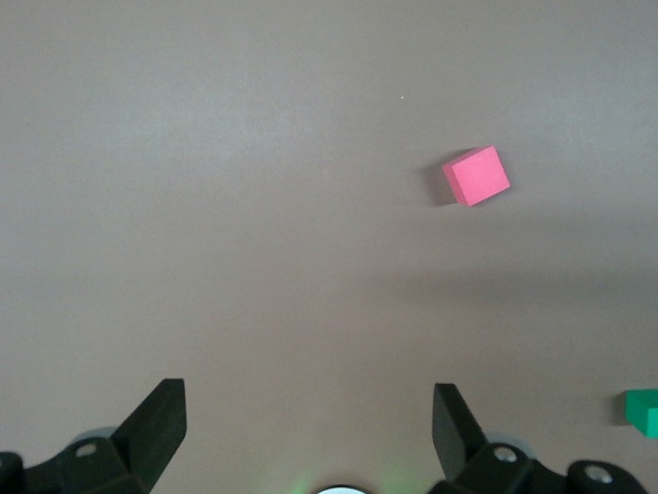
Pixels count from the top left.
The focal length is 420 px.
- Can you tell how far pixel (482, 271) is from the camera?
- It's about 63.0cm away.
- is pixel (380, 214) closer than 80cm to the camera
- yep
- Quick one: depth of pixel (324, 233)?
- Around 63.3cm.
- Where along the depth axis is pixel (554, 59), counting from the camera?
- The camera is 56.7cm from pixel (554, 59).
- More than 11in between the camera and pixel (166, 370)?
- yep
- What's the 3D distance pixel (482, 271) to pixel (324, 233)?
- I get 24.4cm.
